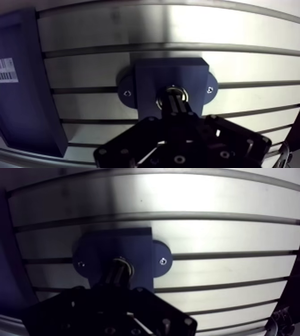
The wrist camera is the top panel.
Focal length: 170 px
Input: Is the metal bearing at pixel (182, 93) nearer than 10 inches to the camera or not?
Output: Yes.
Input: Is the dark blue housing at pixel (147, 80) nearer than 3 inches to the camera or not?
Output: No.
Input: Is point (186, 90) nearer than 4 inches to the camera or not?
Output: No.
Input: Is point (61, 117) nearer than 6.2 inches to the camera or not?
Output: No.
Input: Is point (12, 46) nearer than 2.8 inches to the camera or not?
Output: No.
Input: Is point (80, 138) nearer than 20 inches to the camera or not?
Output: Yes.
